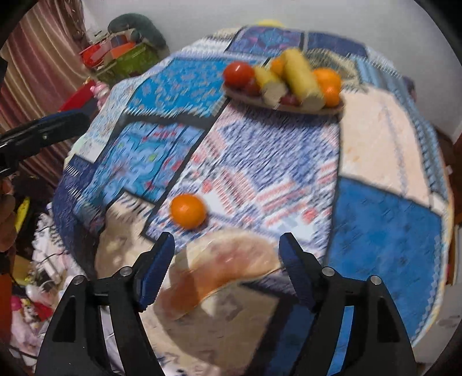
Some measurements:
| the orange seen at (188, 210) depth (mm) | 147 |
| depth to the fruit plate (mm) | 205 |
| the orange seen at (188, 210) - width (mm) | 31 |
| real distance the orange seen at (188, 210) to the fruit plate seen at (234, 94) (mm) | 157 |
